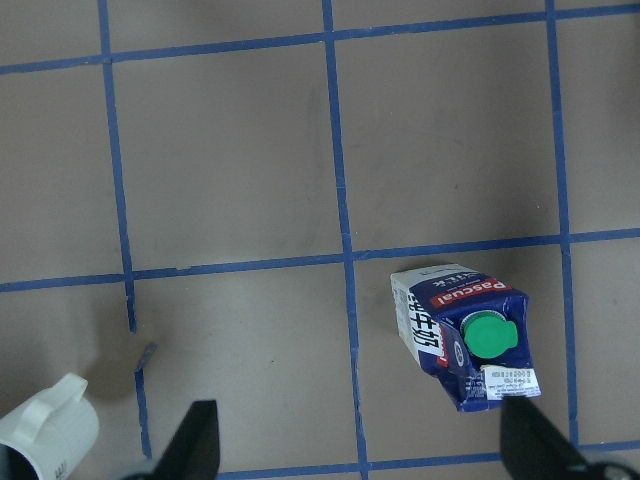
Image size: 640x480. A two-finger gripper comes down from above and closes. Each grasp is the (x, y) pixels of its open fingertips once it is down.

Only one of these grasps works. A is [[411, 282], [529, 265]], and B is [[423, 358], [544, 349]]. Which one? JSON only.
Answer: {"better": "B", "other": "misses"}

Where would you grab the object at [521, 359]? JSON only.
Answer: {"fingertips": [[437, 407], [536, 348]]}

